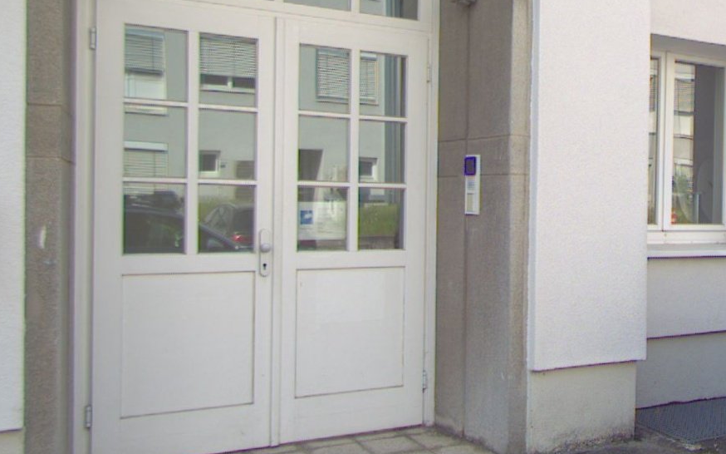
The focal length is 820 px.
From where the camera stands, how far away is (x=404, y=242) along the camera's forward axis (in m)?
5.09

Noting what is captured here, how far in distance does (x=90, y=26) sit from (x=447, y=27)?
6.33ft

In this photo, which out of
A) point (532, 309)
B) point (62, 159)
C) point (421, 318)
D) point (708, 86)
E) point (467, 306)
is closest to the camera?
point (62, 159)

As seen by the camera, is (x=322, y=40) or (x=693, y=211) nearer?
(x=322, y=40)

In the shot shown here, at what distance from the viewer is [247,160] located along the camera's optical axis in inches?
180

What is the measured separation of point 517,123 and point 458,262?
0.89 metres

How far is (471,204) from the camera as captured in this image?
4697mm

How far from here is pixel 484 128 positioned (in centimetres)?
460

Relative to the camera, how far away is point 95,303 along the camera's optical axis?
4482 millimetres

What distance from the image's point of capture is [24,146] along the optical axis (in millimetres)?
3617

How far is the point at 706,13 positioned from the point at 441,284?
2.73m

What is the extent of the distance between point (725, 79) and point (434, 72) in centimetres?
261

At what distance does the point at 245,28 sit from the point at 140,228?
13.8 feet

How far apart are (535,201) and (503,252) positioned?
0.32 metres

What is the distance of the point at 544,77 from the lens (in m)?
4.36

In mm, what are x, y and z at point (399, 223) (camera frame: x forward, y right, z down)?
(5050, 234, -20)

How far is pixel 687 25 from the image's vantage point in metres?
5.39

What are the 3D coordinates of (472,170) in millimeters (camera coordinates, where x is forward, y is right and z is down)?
(4682, 629, -311)

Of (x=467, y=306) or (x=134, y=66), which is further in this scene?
(x=134, y=66)

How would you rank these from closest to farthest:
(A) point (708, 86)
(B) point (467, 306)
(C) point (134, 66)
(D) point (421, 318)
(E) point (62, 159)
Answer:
(E) point (62, 159) < (B) point (467, 306) < (D) point (421, 318) < (A) point (708, 86) < (C) point (134, 66)

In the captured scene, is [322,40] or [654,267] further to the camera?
[654,267]

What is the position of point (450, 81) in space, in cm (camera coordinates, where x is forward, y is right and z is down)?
(501, 54, -86)

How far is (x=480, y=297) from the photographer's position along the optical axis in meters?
4.60
